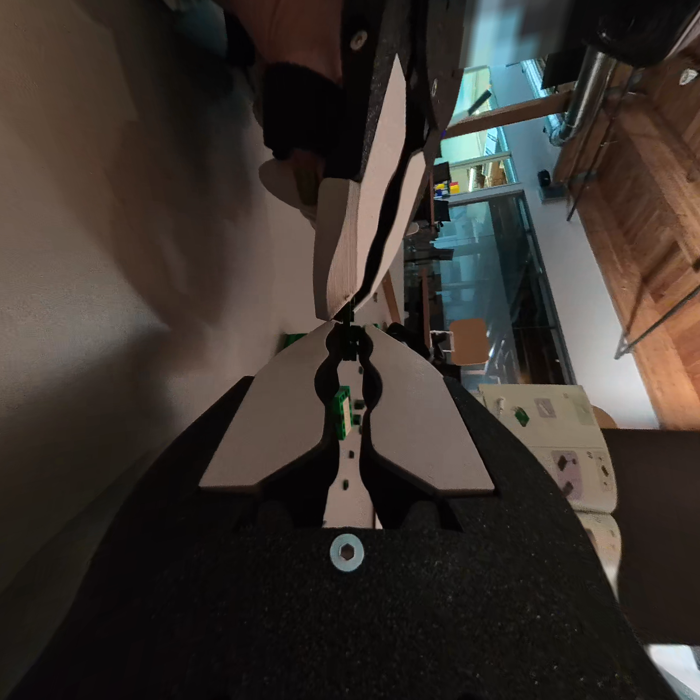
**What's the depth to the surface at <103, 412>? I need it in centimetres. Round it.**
Around 9 centimetres.

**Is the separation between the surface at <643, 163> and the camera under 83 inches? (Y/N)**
N

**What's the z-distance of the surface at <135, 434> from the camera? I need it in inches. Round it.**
Maybe 4 inches.

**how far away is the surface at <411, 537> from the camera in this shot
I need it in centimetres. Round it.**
That's 5 centimetres.

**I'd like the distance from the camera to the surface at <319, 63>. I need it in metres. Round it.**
That's 0.10 metres.

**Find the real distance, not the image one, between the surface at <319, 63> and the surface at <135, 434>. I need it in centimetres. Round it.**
Around 14 centimetres, point to point.

